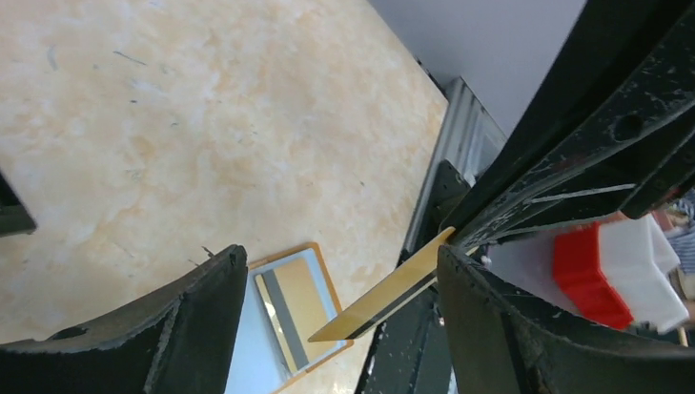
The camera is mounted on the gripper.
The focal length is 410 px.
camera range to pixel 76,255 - 10.3 inches
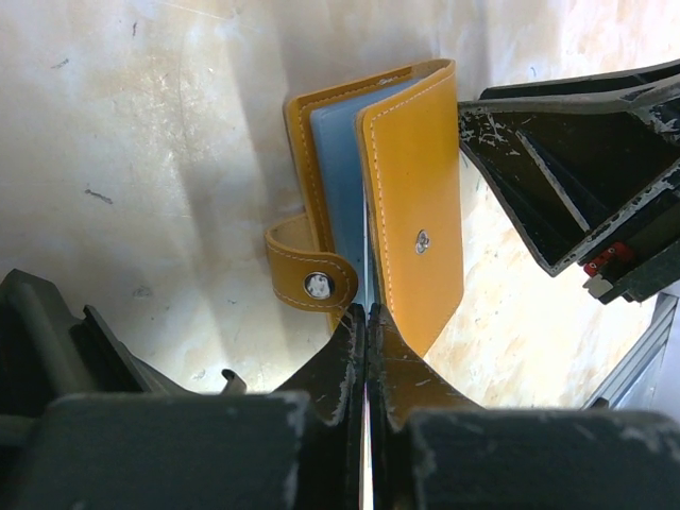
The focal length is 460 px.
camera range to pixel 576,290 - 14.1 inches
